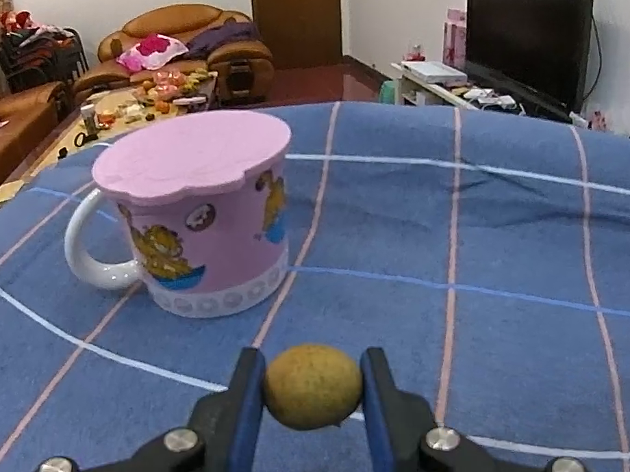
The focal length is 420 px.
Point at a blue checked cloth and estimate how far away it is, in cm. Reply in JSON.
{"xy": [530, 289], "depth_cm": 20.9}
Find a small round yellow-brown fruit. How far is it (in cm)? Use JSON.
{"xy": [313, 385], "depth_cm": 10.0}
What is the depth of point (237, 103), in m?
2.971
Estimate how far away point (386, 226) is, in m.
0.257
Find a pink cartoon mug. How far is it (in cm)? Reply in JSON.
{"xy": [195, 187], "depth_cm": 16.0}
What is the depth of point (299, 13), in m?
3.656
